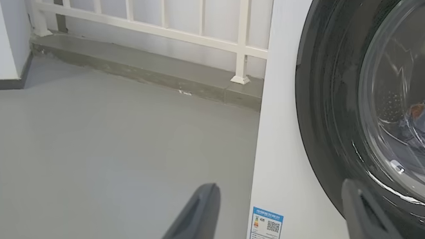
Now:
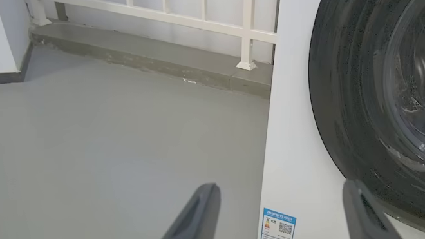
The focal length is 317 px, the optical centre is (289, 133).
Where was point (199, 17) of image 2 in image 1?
[197, 32]
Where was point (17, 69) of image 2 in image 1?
[17, 76]
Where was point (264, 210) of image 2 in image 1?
[253, 209]
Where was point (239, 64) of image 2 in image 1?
[234, 78]
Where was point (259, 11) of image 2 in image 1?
[254, 29]
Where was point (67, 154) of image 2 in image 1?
[65, 158]
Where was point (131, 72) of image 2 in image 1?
[128, 83]
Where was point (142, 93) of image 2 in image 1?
[138, 103]
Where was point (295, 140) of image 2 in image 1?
[283, 144]
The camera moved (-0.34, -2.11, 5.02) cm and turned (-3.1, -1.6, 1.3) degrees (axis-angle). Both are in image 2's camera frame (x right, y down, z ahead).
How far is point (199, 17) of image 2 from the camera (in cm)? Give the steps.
Match in image 1: (197, 32)
Lens distortion: small
With the camera's turn undone = (197, 32) rotated by (3.1, 1.6, -1.3) degrees = (202, 16)
Parallax in x = 202 - 199 = 3 px, too small to triangulate
Estimated depth ≈ 118.0 cm
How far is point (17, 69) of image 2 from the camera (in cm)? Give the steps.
Match in image 1: (17, 76)
Lens distortion: too large to triangulate
Estimated depth ≈ 113.3 cm
